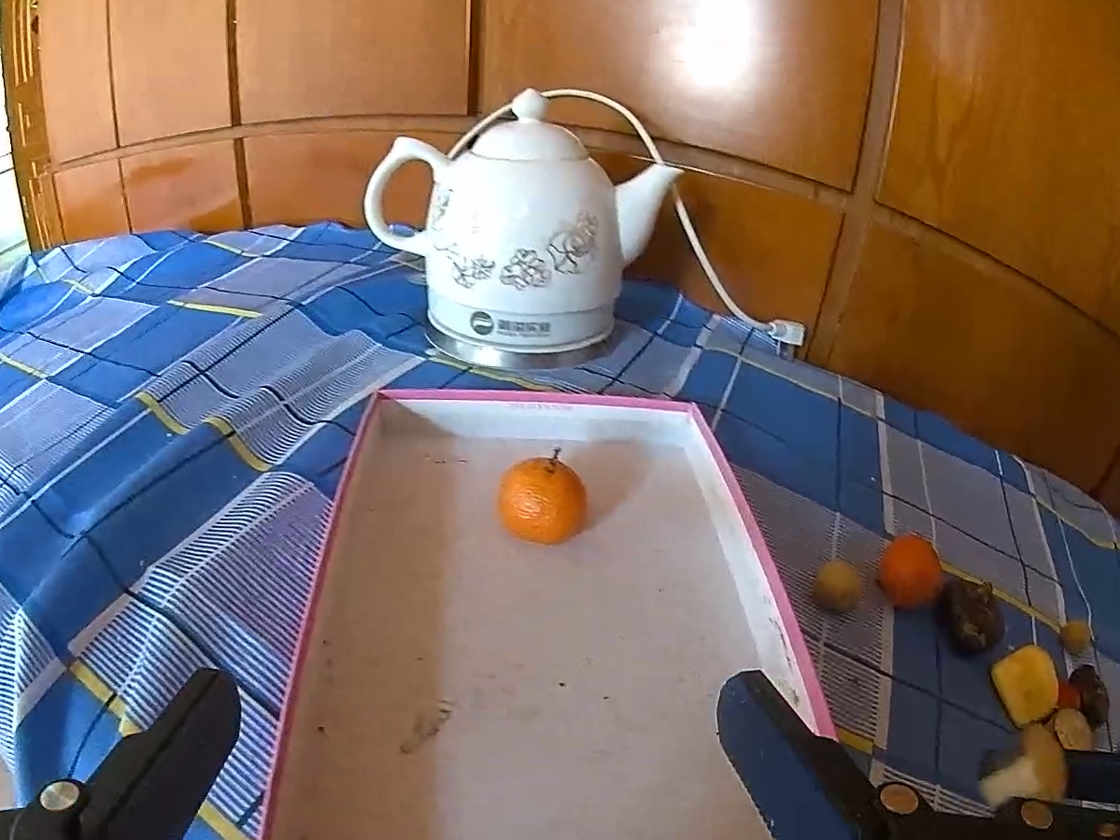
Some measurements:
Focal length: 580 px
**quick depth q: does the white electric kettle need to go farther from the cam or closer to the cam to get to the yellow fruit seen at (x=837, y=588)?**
closer

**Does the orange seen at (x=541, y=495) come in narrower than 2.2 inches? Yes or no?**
Yes

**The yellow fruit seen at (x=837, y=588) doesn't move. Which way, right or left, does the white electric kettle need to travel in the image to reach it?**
right

